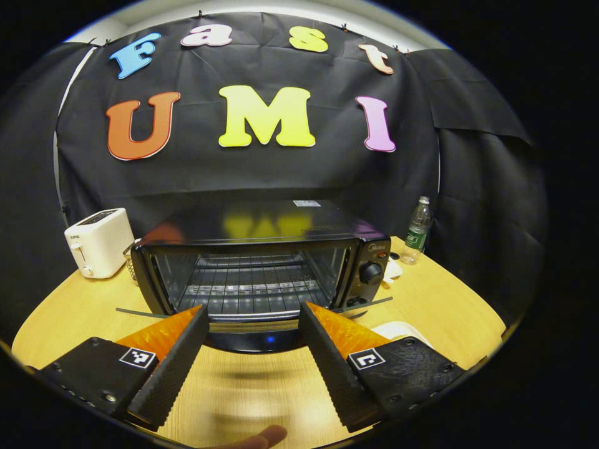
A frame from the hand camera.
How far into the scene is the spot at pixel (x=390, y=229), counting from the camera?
86.5 cm
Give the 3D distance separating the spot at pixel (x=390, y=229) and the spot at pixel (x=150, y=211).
99.6 cm
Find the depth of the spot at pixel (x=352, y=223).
28.0 cm
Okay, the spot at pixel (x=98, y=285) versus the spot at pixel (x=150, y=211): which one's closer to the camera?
the spot at pixel (x=98, y=285)
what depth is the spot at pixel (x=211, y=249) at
18.6 cm
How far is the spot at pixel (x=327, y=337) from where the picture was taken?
9.6 cm
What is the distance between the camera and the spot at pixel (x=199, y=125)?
51.8 cm
